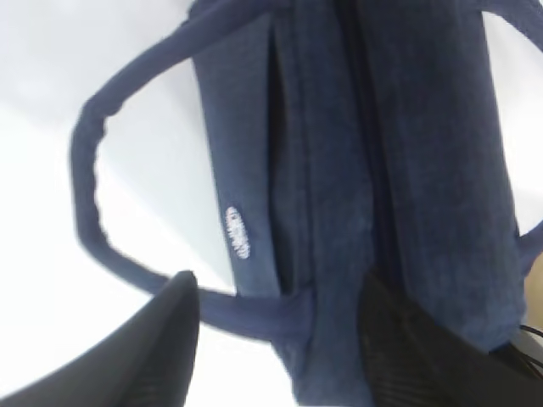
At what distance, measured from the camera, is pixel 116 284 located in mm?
317

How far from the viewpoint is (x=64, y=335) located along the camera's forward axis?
1.044ft

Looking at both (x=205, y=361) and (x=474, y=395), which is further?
(x=205, y=361)

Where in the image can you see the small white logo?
[239, 233]

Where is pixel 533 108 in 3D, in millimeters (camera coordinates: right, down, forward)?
(211, -65, 340)

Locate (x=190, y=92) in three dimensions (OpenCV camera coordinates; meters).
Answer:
(-0.058, -0.069, 0.299)

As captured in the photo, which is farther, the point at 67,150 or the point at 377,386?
the point at 67,150

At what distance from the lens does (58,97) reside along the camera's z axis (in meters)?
0.287

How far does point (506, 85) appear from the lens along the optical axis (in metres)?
0.332

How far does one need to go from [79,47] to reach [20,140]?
7.6 cm

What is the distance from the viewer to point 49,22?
277 millimetres

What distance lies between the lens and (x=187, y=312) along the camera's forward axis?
0.340 feet

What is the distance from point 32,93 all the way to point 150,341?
0.859 feet

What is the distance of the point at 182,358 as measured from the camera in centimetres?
10.2

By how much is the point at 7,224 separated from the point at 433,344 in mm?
307

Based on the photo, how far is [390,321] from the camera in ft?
0.306

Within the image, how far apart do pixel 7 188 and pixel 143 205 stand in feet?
0.301
